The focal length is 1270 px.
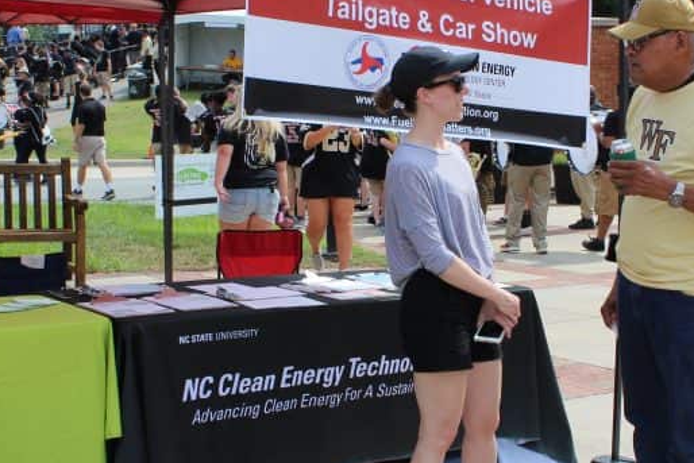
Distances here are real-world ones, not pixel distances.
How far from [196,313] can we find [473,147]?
32.6ft

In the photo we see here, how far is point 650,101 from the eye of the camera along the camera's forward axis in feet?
14.5

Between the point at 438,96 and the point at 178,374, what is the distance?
163cm

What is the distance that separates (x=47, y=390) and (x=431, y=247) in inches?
64.4

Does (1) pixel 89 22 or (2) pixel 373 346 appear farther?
(1) pixel 89 22

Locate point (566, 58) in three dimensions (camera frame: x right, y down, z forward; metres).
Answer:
(1.05, -0.83, 6.03)

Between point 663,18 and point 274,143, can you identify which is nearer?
point 663,18

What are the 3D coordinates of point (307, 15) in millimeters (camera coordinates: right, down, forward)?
(-163, -885, 5184)

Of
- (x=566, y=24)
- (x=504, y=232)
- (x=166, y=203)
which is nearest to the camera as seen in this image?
(x=566, y=24)

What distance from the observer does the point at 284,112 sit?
5.13 m

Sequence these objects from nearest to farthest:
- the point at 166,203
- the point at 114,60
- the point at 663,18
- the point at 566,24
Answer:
1. the point at 663,18
2. the point at 566,24
3. the point at 166,203
4. the point at 114,60

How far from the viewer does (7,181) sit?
10.2 metres

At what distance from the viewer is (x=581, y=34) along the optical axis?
20.0ft

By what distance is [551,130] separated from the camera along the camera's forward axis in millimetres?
5947

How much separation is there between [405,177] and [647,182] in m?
0.79

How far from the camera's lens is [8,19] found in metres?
9.62

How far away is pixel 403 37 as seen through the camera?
5.53 m

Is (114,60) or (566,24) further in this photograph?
(114,60)

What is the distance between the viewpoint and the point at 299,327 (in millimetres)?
5388

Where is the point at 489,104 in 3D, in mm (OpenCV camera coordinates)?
(644, -574, 5713)

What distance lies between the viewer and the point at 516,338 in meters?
5.92

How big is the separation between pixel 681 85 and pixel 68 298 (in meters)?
2.76

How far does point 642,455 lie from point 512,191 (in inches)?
356
